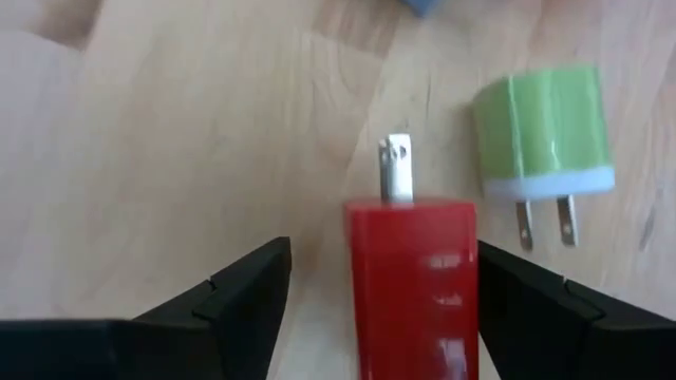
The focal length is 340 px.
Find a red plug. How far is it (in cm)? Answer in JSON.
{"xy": [412, 238], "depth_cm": 7.7}
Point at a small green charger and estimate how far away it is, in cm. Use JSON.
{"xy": [545, 158], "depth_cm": 9.2}
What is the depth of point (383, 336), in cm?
7.7
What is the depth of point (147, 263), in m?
0.116
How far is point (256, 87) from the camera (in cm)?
11.4
